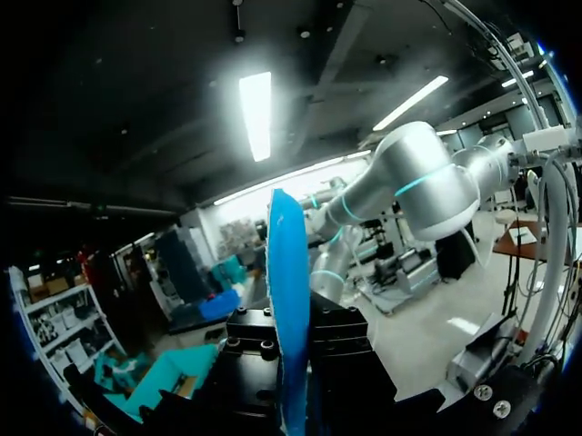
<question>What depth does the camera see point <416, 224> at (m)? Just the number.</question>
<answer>0.25</answer>
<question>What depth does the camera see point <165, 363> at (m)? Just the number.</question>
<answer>0.49</answer>
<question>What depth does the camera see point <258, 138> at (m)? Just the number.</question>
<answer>2.41</answer>
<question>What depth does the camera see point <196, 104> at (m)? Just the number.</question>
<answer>2.11</answer>
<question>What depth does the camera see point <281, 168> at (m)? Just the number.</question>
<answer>5.05</answer>
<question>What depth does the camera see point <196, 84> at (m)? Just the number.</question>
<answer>1.74</answer>
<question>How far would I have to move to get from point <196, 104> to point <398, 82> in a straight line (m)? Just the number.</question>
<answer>3.52</answer>
